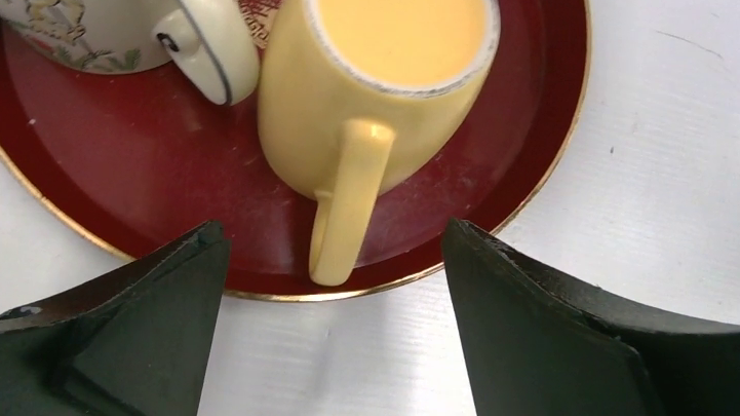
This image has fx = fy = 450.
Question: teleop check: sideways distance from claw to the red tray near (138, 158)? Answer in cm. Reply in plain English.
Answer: Taken left-right from the claw, the red tray near (138, 158) is located 9.3 centimetres to the left.

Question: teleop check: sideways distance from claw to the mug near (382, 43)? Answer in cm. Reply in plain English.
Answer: Taken left-right from the claw, the mug near (382, 43) is located 1.1 centimetres to the right.

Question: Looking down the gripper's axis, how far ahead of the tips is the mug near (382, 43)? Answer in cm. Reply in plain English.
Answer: The forward distance from the fingertips along the gripper's pointing direction to the mug near (382, 43) is 2.3 centimetres.

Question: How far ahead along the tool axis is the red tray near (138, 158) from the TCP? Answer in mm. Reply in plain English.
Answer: Along where the gripper points, the separation between its tips and the red tray near (138, 158) is 53 millimetres.

